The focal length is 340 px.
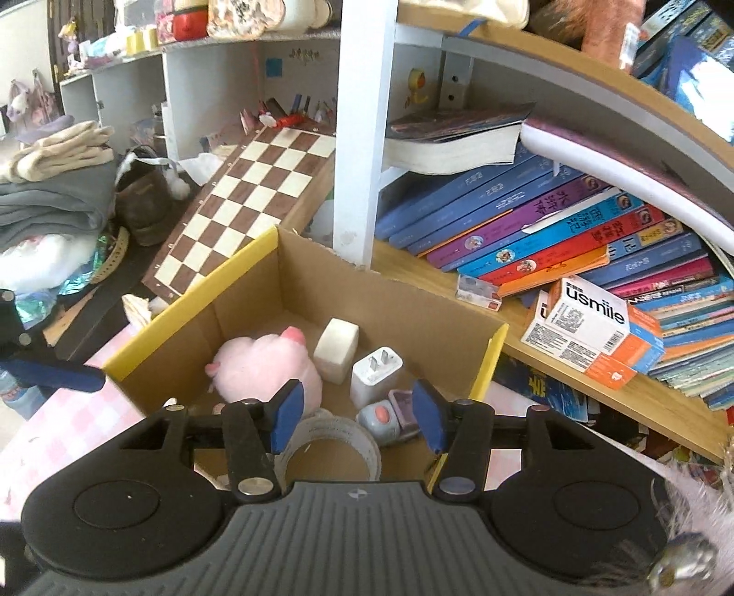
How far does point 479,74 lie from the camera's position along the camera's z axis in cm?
40.3

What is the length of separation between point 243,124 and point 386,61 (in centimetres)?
41.3

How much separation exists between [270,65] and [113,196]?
440 millimetres

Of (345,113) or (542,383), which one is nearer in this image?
(345,113)

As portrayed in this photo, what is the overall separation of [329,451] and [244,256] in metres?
0.195

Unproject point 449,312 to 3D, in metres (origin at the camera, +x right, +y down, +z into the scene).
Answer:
(0.079, 0.006, 0.279)

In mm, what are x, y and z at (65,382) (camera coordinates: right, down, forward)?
(-141, 38, 120)

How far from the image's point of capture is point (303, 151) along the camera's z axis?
0.380 m

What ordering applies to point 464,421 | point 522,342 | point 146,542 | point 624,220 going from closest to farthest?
point 146,542, point 464,421, point 624,220, point 522,342

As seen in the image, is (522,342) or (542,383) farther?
(542,383)

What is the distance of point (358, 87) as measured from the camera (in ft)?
0.787

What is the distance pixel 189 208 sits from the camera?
0.392 metres

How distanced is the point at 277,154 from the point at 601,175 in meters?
0.352

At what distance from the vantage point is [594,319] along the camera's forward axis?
276 mm

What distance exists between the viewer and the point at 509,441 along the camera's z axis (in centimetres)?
8.5

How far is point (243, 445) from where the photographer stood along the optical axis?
7.3 centimetres

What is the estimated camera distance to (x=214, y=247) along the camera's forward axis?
1.178ft

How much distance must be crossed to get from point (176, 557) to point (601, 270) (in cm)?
40.2

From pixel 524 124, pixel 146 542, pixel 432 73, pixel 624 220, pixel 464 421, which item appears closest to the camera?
pixel 146 542

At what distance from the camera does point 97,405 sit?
0.289m

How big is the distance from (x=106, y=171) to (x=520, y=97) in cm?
59.6

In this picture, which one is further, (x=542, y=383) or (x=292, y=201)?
(x=542, y=383)

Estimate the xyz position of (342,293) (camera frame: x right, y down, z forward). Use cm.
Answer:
(-1.2, -1.2, 33.4)
